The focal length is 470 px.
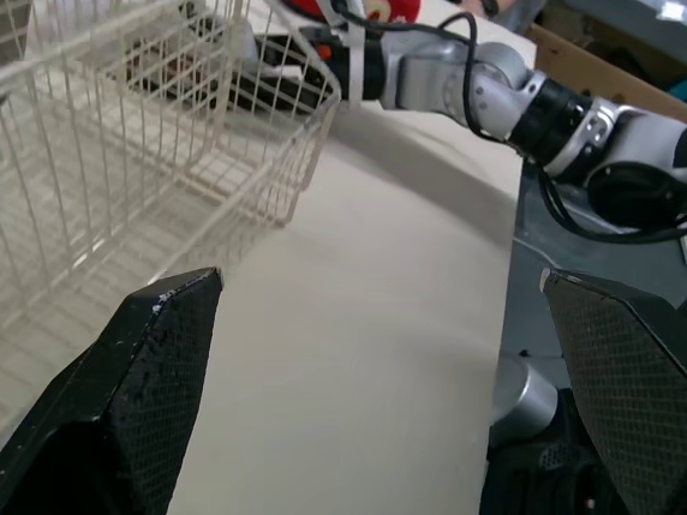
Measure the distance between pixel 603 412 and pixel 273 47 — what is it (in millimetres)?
327

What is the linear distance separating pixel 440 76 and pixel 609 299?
0.322 m

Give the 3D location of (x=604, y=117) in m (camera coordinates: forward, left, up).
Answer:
(0.345, -0.193, 0.104)

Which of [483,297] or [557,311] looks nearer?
[557,311]

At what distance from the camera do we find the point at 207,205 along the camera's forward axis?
12.39 inches

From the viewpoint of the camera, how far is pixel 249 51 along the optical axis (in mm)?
336

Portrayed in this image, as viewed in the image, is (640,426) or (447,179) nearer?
(640,426)

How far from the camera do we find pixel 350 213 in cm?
35.0

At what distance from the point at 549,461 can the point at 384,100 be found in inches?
12.06

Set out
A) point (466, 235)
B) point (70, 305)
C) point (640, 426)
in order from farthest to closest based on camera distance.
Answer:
point (466, 235)
point (70, 305)
point (640, 426)

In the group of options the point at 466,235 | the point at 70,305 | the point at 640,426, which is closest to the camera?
the point at 640,426

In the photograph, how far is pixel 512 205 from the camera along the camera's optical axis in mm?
420

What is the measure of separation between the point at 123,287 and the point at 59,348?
1.76 inches

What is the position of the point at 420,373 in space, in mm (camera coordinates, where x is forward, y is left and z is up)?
(284, -47, -69)

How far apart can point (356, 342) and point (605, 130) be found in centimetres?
24.3

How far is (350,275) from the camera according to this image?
0.314m

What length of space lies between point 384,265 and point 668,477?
0.265 m

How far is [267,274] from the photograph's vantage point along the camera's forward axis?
11.61 inches

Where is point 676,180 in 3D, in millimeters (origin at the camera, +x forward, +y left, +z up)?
(314, -224, 52)

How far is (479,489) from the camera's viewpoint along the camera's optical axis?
25.2 centimetres

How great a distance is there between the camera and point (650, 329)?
68 millimetres

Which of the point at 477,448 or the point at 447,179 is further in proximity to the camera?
the point at 447,179

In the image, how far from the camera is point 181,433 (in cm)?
7.8
